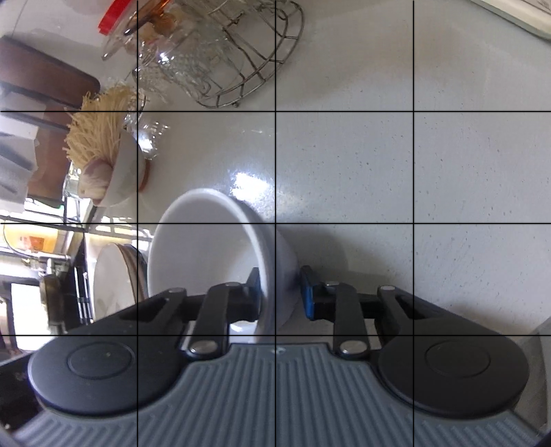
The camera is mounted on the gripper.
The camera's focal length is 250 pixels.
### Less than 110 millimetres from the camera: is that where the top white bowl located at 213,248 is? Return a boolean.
false

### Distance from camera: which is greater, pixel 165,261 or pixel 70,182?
pixel 70,182

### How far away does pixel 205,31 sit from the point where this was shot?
166 millimetres

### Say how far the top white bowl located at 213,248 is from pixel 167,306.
96 millimetres

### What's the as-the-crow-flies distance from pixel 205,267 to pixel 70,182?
532 millimetres

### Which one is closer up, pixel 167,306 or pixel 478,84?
pixel 167,306

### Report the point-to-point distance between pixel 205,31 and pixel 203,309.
206 millimetres

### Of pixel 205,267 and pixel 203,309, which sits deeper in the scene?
pixel 205,267

